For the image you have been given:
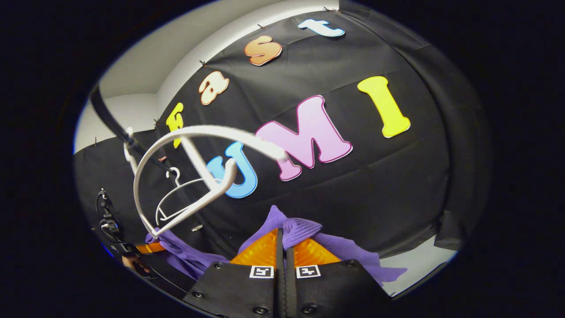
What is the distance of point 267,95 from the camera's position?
58.0 cm

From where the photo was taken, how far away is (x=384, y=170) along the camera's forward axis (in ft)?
1.586

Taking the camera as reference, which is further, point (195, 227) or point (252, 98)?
point (195, 227)

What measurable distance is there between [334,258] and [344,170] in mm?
504

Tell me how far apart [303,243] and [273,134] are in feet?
1.746

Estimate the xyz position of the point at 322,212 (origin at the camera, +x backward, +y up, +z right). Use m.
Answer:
(-0.598, -0.260, 0.179)

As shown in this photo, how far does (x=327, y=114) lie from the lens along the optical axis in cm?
51.1

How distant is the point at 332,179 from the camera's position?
554 mm

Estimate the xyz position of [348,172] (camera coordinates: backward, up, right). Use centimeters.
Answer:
(-52.8, -4.8, 26.3)

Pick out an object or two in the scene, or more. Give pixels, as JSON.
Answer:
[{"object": "small hanger", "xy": [176, 198]}]

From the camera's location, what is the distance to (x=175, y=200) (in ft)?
2.823

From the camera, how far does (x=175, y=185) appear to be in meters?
0.872

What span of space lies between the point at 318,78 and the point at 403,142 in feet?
1.590

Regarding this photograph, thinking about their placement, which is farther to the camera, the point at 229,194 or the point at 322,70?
the point at 229,194

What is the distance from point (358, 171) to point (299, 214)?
352 mm

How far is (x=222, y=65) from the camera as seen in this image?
2.025ft

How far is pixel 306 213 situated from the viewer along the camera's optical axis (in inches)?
24.47

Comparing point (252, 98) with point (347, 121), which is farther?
point (252, 98)
